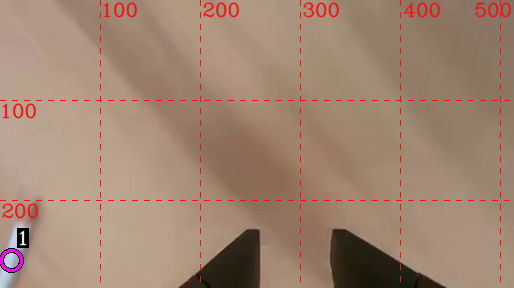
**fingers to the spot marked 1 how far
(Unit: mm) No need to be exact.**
about 167 mm

